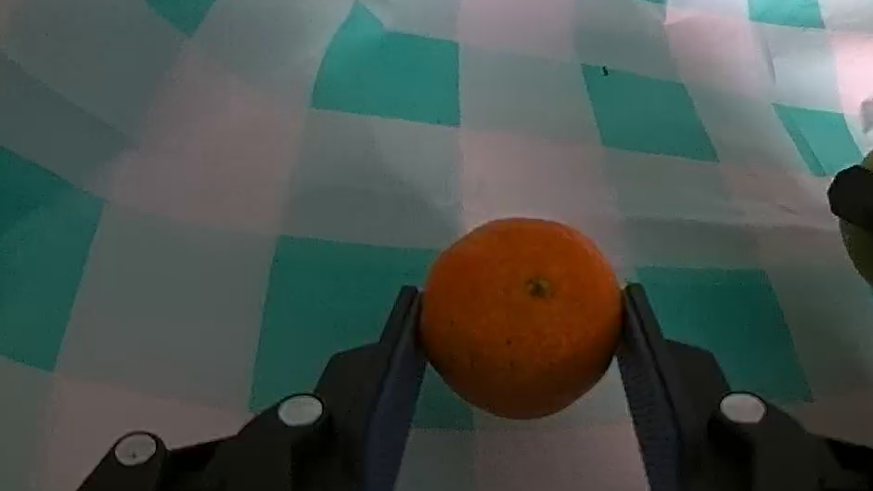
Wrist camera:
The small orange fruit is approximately 0.038 m in width.
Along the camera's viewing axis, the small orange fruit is 0.098 m out.
